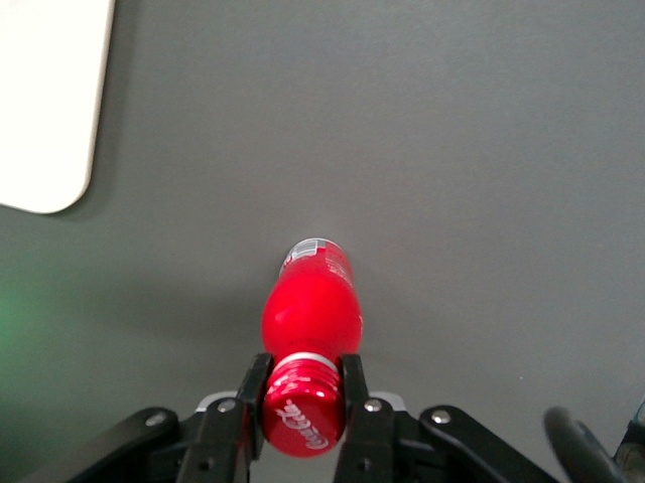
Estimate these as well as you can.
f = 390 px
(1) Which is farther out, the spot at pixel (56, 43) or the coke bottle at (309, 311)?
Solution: That's the spot at pixel (56, 43).
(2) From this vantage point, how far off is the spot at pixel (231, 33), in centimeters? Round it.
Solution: Maybe 27 cm.
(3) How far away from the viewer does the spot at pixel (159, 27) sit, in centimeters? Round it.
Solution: 26 cm.
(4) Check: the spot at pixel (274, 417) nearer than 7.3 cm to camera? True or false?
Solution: False.
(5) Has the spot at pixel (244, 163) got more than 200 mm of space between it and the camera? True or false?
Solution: True.
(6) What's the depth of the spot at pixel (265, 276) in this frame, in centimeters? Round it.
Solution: 31 cm, roughly.
